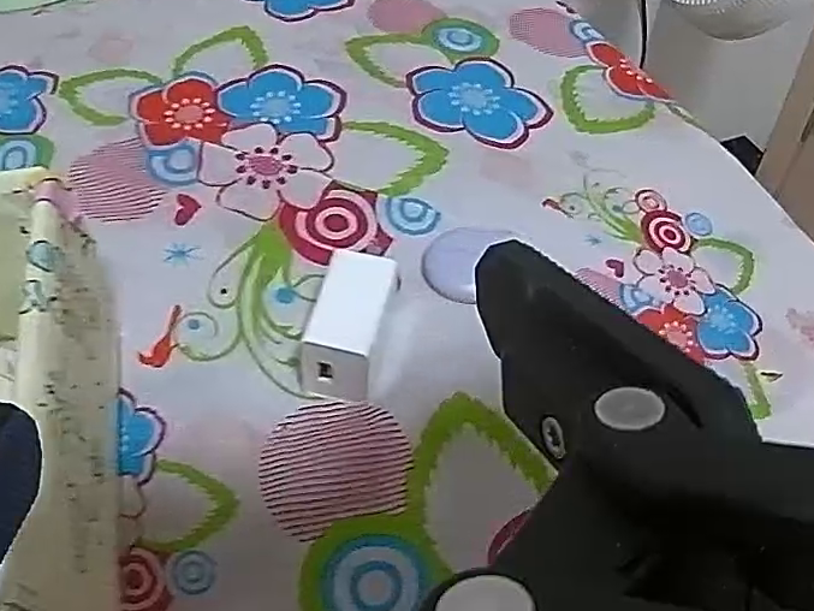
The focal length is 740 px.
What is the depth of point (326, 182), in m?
0.367
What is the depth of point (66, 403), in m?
0.192
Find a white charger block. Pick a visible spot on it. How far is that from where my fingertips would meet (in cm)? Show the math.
Where the fingertips would meet: pixel (327, 395), depth ≈ 13.1 cm
White charger block: pixel (345, 319), depth ≈ 26.5 cm
Ahead = object depth - fingertip depth = 26.5 - 13.1 = 13.4 cm
Right of the fingertips ≈ 0.6 cm
Down from the fingertips ≈ 0.7 cm
Total distance = sqrt(ahead^2 + right^2 + down^2) = sqrt(13.4^2 + 0.6^2 + 0.7^2) = 13.4 cm
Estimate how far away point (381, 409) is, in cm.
27.7
